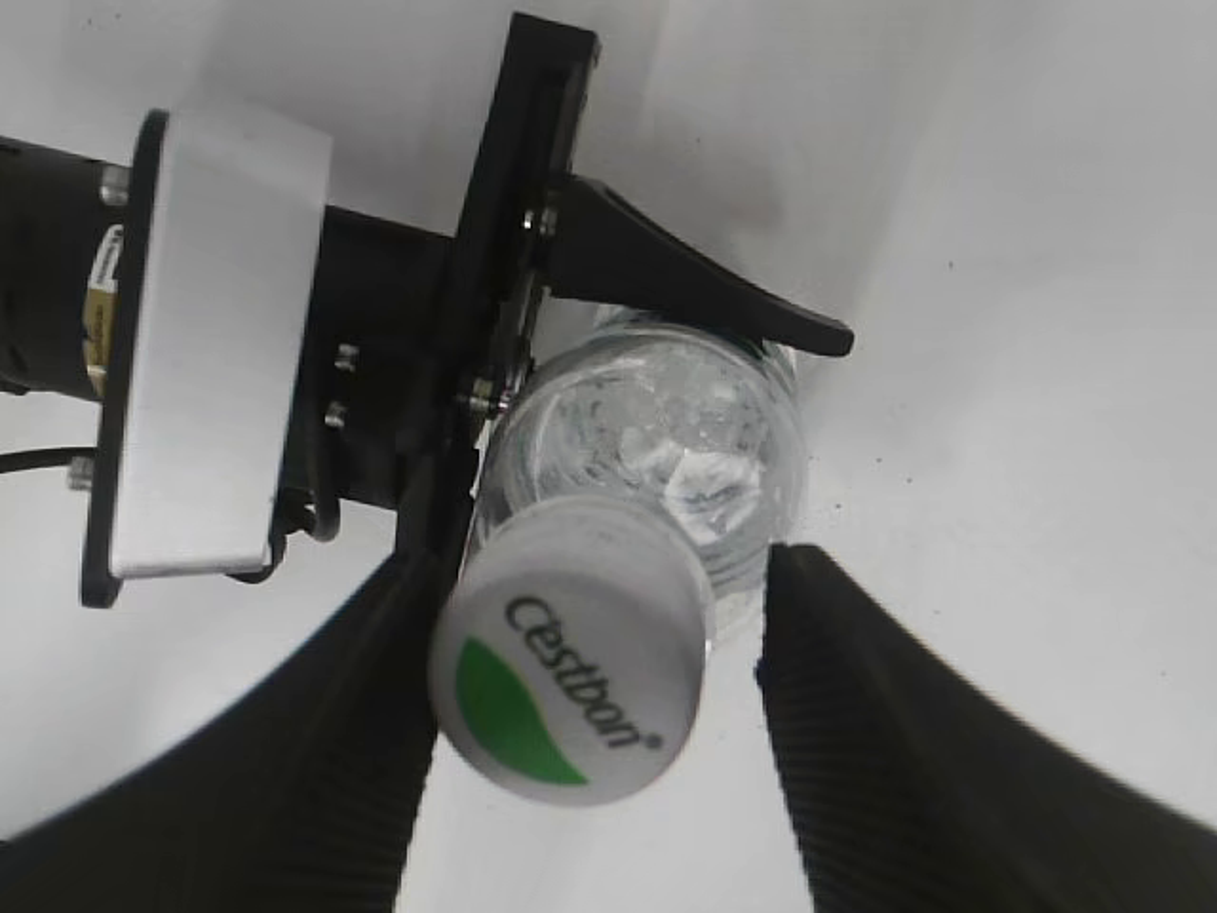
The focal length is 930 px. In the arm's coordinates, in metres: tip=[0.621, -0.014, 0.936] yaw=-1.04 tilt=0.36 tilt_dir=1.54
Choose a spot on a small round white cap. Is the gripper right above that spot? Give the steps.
Small round white cap: pixel (571, 668)
Going straight down, the gripper lands at: (705, 464)
Error right in the image: about 0.011 m (measured parallel to the ground, though from here the point appears left of the landing spot)
Error up in the image: about 0.018 m (measured parallel to the ground, though from here the point appears below the landing spot)
Image right, in the arm's axes = (cos(yaw), sin(yaw)) = (cos(-1.04), sin(-1.04)) = (0.506, -0.862)
Image up, in the arm's axes = (-sin(yaw), cos(yaw)) = (0.862, 0.506)
Move = error right * image right + error up * image up = 0.011 * (0.506, -0.862) + 0.018 * (0.862, 0.506) = (0.021, 0.000) m
New position = tip + move = (0.621, -0.014) + (0.021, 0.000) = (0.642, -0.014) m
Distance to move = sqrt(0.021^2 + 0.000^2) = 0.021 m
Lined up (within 0.02 m)? 0.021 >= 0.02, so no
